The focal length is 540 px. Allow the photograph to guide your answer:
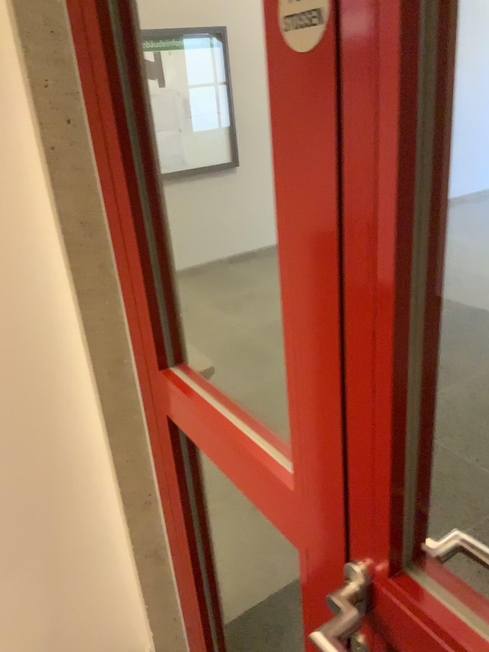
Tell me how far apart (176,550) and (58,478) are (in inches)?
12.5

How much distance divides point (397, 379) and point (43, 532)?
1.10 m

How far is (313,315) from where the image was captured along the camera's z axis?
1.62 feet

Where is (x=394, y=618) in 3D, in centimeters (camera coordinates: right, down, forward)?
(15, 30, 54)

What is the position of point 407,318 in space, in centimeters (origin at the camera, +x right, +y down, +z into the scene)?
(14, 0, 45)

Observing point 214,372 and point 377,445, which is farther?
point 214,372

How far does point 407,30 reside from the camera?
0.36 metres

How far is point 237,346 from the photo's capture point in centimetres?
143

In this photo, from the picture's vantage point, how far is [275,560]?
1.74m

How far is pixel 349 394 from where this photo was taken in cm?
48

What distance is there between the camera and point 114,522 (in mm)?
1385

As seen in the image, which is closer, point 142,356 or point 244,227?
point 142,356

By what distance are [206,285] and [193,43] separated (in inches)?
20.9

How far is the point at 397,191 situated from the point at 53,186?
736 millimetres

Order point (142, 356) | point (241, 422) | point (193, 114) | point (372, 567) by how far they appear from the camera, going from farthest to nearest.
point (193, 114) > point (142, 356) > point (241, 422) > point (372, 567)

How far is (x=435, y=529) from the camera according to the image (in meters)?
2.14

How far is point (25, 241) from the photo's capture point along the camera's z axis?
1.07 meters

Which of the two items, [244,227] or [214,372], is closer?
[244,227]

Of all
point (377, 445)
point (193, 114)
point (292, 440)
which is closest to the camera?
point (377, 445)

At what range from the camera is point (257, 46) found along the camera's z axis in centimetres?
117

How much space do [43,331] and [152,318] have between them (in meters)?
0.32

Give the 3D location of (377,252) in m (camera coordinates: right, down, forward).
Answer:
(0.11, -0.05, 0.43)

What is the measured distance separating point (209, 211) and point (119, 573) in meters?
0.97
